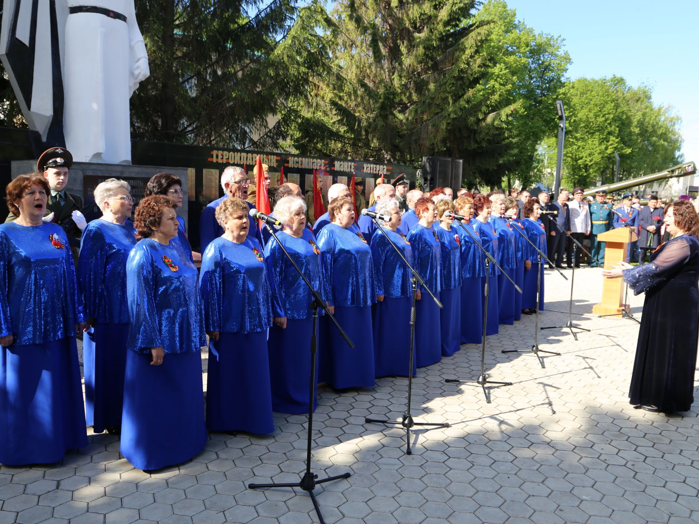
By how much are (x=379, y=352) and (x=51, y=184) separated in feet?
12.6

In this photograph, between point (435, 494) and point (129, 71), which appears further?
point (129, 71)

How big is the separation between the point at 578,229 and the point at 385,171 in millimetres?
5934

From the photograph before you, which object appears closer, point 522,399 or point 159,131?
point 522,399

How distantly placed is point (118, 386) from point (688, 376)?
5.08m

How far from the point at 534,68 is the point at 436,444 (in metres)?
39.5

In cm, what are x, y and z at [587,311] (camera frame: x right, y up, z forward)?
(443, -92, 1092)

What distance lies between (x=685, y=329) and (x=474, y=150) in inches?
839

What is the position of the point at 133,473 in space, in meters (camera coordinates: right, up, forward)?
(-1.52, -1.49, 4.06)

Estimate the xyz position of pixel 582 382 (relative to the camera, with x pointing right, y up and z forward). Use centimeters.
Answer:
(259, -135, 654)

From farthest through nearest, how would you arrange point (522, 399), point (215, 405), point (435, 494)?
point (522, 399)
point (215, 405)
point (435, 494)

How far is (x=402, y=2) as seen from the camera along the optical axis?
79.8 ft

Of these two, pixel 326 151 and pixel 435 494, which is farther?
pixel 326 151

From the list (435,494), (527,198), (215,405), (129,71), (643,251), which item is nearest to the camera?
(435,494)

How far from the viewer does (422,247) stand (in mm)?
6775

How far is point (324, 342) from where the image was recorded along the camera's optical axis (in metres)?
5.93

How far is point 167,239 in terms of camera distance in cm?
407

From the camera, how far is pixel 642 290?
559cm

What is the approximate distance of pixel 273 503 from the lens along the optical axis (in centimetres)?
373

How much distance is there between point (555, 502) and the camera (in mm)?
3889

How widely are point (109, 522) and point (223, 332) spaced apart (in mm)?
1573

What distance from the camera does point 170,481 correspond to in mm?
3968

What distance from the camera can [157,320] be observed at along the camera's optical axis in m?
3.92
